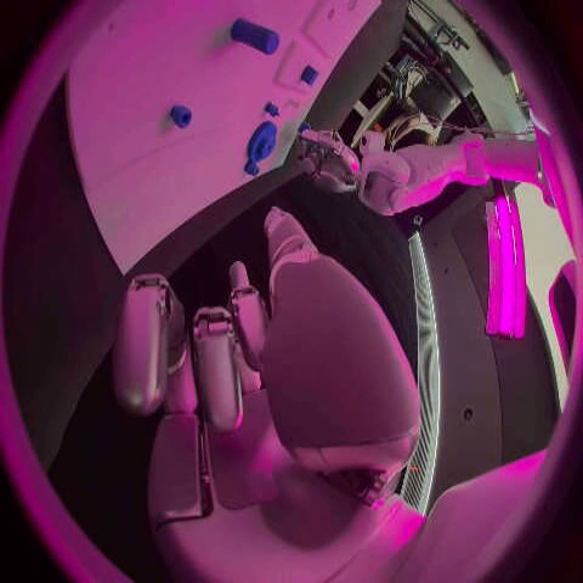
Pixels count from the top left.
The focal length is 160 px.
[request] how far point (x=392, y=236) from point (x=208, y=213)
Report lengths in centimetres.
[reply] 225.1 cm
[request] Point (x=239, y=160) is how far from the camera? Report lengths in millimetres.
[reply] 220 mm
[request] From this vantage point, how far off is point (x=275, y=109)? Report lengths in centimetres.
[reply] 17.3 cm
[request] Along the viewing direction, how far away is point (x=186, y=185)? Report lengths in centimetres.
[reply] 15.7 cm
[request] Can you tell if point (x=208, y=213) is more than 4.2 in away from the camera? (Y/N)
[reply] Y
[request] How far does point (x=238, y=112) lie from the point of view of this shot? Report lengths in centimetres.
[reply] 14.2 cm
